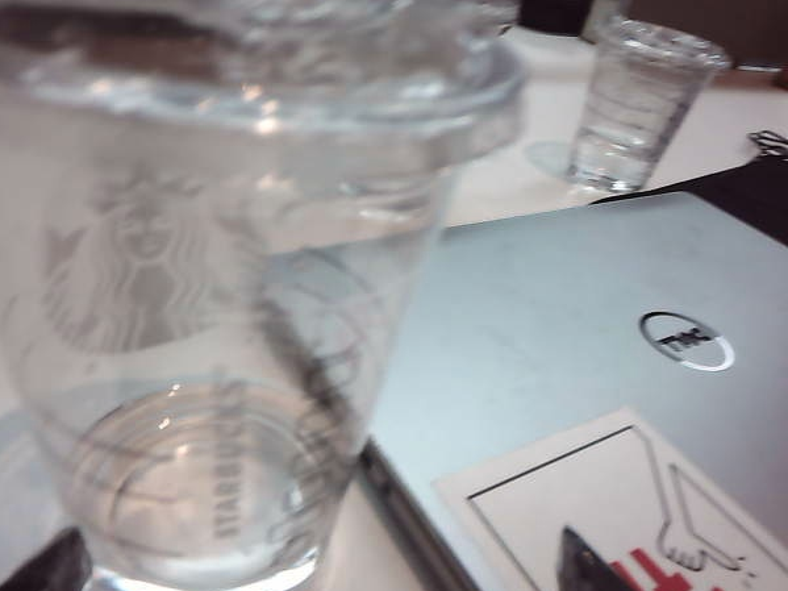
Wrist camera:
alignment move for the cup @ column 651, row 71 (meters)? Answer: right 0.184 / up 0.029
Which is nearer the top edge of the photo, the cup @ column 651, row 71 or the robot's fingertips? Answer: the cup @ column 651, row 71
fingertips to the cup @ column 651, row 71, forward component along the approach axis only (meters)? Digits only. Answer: 0.356
